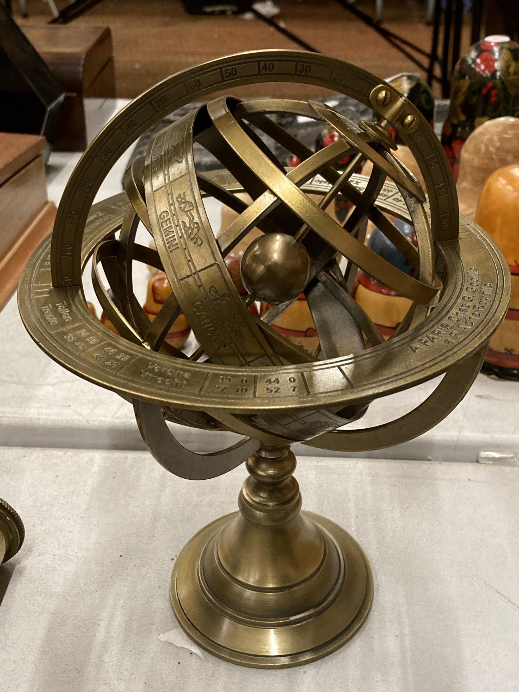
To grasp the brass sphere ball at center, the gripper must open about 3 centimetres.
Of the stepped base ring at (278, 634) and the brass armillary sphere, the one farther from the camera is the stepped base ring.
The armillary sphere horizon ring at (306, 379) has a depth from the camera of 47 centimetres.
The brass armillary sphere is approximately 22 centimetres in width.
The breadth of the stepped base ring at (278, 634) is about 10 centimetres.
